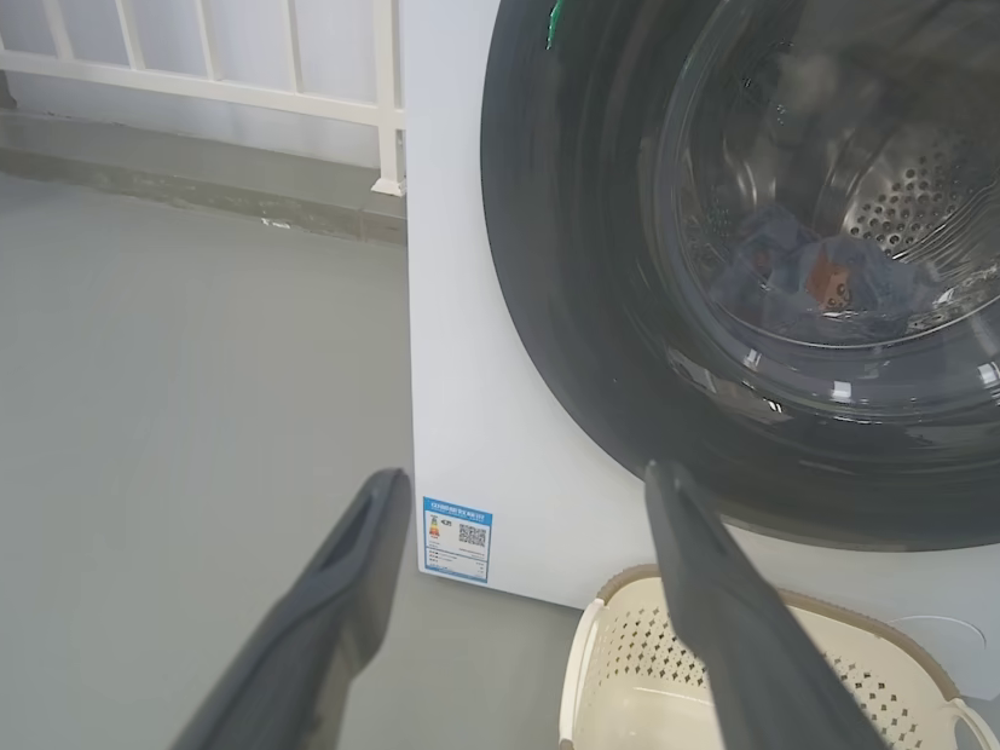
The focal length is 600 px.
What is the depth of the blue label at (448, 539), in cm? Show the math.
Physical span ~ 6.8 cm
Endpoints: (421, 537), (490, 543)
Apparent span = sqrt((490 - 421)**2 + (543 - 537)**2) = 69 px
Distance from the camera = focal length * physical span / apparent span = 600 * 6.8 / 69 = 59.1 cm
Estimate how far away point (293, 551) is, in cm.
62.8
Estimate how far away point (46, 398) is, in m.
0.775
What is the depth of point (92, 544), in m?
0.610
